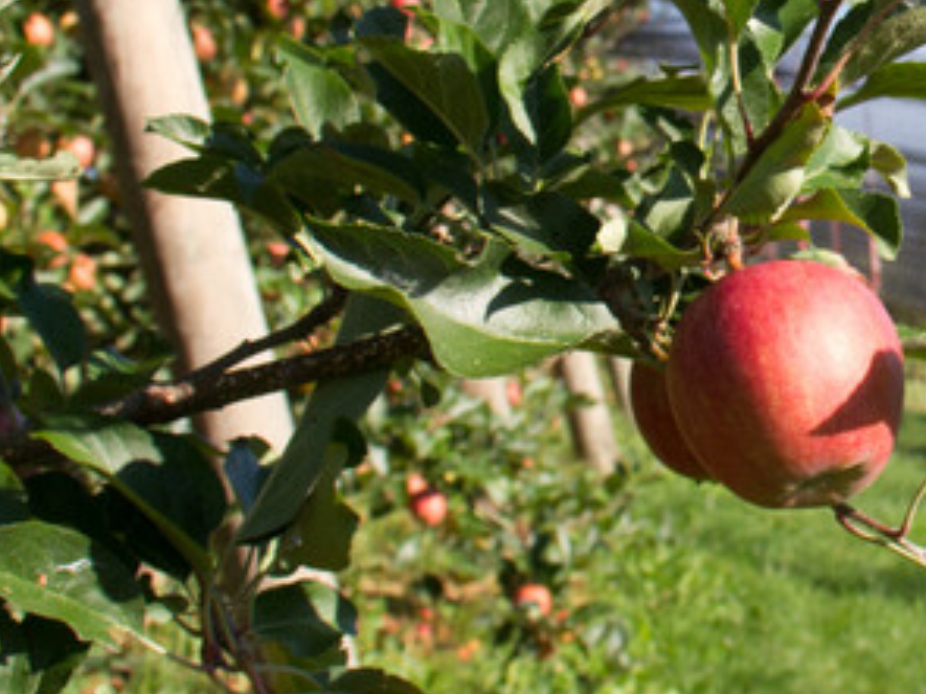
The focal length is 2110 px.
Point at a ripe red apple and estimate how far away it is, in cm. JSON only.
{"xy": [789, 381], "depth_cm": 64.9}
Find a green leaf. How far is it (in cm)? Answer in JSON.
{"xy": [463, 299], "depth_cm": 63.4}
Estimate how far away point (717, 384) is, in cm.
65.6
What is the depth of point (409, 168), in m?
0.729
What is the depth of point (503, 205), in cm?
71.5
